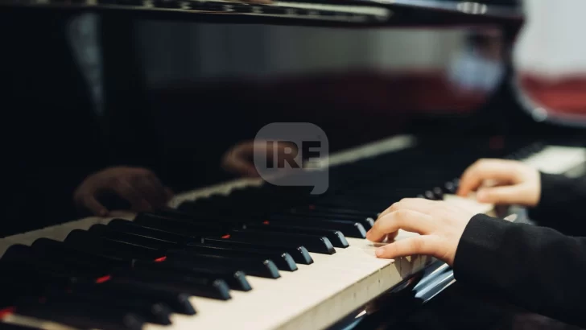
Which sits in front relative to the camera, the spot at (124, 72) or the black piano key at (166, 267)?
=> The black piano key at (166, 267).
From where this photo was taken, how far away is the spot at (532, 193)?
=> 52.1 cm.
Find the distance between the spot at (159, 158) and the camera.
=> 54.0 cm.
